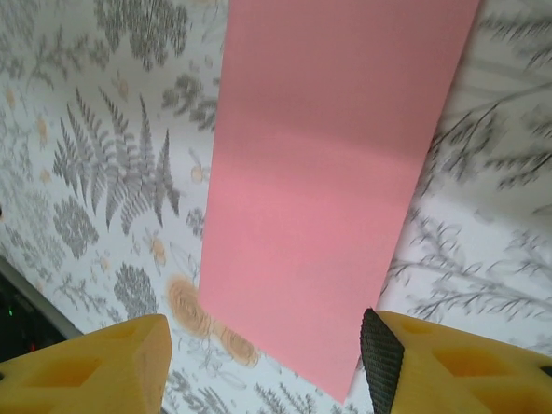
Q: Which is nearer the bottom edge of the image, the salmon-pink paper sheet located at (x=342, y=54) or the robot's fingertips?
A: The robot's fingertips
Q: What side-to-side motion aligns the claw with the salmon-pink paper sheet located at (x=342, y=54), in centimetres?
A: Right by 2.8 centimetres
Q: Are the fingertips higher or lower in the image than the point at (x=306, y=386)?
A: Higher
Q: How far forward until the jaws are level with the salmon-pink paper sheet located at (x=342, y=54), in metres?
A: 0.070 metres
